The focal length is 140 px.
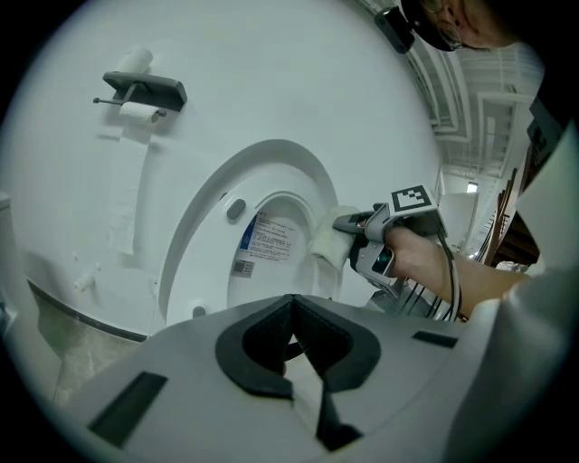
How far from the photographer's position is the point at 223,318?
0.068 m

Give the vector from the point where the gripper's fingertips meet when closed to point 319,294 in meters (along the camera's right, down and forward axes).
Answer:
(0.069, 0.109, 0.210)

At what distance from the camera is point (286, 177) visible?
28.7 centimetres

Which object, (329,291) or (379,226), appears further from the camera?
(329,291)

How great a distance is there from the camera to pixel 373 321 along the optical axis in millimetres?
63

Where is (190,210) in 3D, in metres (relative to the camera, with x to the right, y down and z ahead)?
(-0.144, -0.029, 0.173)

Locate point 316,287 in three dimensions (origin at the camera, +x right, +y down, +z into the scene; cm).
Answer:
(6.7, 14.3, 32.2)

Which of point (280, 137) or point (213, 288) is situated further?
point (280, 137)

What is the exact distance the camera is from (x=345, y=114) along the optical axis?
469 millimetres

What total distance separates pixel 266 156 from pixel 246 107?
236 millimetres

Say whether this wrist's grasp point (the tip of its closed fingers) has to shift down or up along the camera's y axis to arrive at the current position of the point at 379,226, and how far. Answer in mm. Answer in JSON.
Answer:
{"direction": "up", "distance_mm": 58}

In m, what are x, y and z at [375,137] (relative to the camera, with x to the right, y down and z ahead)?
(0.473, -0.505, 0.587)

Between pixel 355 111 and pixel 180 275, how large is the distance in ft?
2.794

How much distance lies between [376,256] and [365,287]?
1139 mm

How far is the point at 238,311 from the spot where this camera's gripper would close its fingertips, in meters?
0.052

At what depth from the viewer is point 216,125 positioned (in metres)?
0.313

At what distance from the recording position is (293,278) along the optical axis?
1.201 ft

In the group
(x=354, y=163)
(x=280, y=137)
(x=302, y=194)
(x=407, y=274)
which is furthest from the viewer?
(x=354, y=163)

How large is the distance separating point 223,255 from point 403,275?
0.265 meters

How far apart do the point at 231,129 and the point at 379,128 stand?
0.778 metres

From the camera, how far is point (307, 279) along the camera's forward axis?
0.391 m

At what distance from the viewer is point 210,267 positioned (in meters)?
0.187

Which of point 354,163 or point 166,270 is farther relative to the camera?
point 354,163

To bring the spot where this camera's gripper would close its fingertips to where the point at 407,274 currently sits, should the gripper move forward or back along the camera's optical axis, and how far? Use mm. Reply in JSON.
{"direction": "forward", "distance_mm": 36}

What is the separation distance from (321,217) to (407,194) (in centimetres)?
19.9

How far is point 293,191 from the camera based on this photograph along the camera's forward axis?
0.288m

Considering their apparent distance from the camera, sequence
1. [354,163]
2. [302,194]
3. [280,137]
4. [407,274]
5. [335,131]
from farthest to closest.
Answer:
[354,163]
[335,131]
[280,137]
[302,194]
[407,274]
